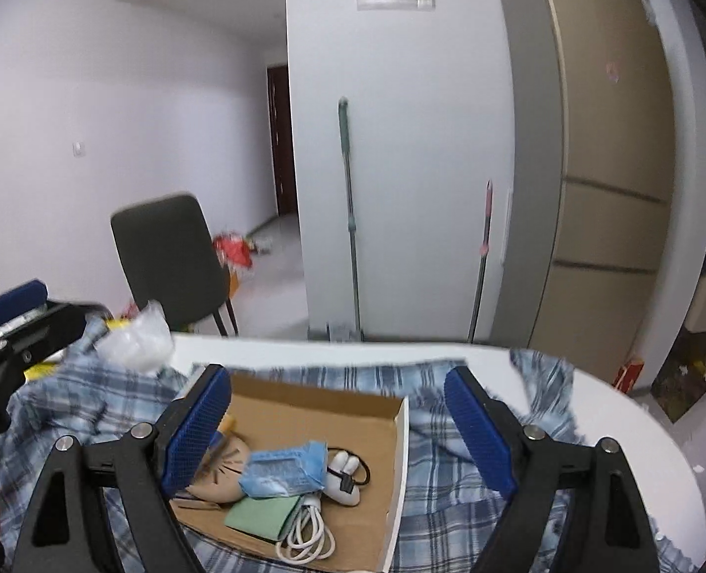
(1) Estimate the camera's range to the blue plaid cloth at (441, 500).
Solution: approximately 22.0cm
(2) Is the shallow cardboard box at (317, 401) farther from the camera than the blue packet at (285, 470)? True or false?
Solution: true
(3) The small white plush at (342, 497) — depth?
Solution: approximately 21.1cm
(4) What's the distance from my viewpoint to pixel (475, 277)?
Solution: approximately 134.1cm
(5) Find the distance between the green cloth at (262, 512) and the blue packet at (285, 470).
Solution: approximately 4.7cm
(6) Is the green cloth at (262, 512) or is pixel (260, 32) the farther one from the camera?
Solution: pixel (260, 32)
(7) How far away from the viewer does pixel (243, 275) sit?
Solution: approximately 249.6cm
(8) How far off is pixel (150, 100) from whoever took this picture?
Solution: approximately 154.6cm
